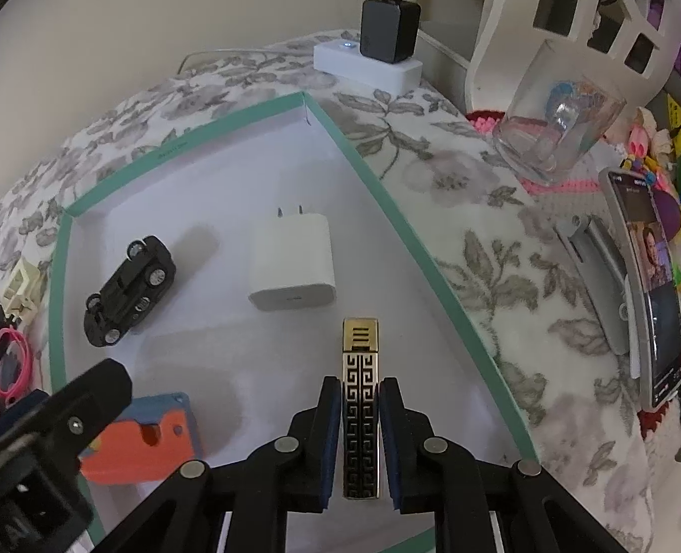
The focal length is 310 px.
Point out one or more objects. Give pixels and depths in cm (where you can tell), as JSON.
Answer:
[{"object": "glass", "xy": [556, 127]}, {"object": "phone", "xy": [651, 292]}, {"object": "charger", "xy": [293, 267], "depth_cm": 14.4}, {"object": "white basket", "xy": [576, 1]}, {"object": "gold-and-black lighter", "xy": [360, 352], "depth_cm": 12.9}, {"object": "power strip", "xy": [370, 61], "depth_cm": 25.2}]

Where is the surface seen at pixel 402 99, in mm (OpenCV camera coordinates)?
(58, -174, 262)

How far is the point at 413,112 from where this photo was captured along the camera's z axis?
250mm

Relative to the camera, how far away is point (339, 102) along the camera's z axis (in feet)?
0.850

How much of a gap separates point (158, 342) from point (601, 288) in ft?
0.973

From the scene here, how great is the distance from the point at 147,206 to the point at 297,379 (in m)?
0.183

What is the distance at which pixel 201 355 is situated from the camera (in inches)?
6.02

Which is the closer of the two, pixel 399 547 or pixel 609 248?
pixel 399 547

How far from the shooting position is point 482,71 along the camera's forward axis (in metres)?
0.229

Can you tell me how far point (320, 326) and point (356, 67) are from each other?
0.873 feet

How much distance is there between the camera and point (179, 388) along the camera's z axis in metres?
0.145

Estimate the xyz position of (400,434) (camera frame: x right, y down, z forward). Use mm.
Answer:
(17, 45, 79)

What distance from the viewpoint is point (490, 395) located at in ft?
0.413

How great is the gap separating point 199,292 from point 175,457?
0.315 ft

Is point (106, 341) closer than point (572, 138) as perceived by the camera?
Yes

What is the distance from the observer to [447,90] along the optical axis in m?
0.360

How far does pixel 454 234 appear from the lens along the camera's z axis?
0.604 ft
